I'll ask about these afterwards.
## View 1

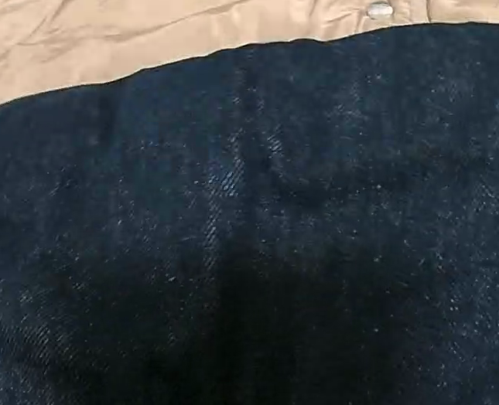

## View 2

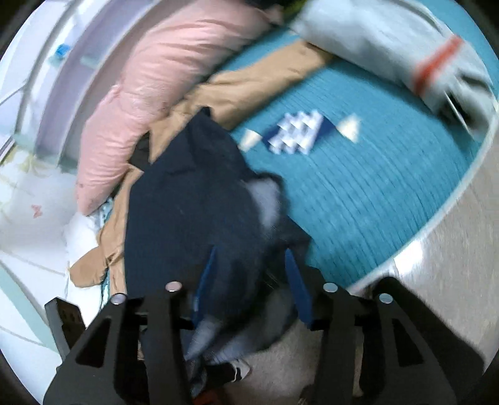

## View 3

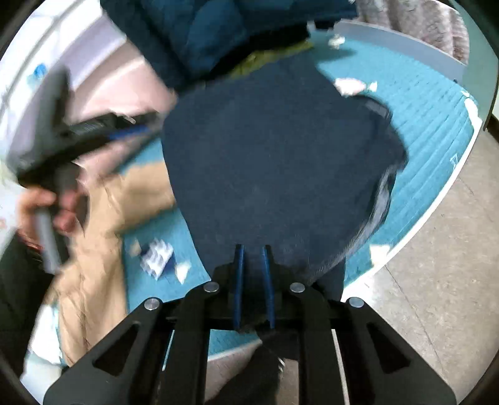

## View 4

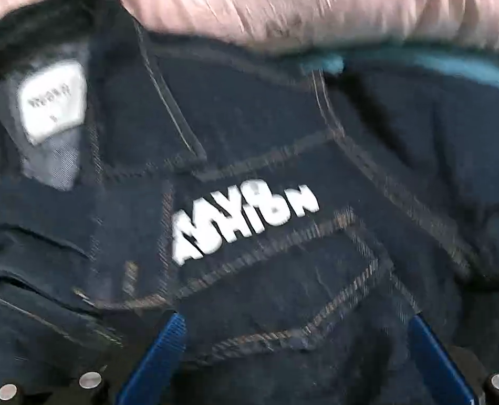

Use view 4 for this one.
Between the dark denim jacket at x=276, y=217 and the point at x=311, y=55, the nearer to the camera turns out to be the dark denim jacket at x=276, y=217.
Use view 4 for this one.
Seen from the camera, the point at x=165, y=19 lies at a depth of 20.7 cm.
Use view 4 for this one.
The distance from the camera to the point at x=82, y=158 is 17.9 cm.
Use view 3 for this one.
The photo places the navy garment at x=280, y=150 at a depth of 17.6 cm.
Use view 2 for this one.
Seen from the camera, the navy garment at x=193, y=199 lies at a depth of 20.6 cm.
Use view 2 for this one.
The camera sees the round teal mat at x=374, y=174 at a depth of 15.2 cm.
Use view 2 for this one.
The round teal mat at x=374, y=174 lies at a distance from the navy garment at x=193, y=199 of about 18.8 cm.
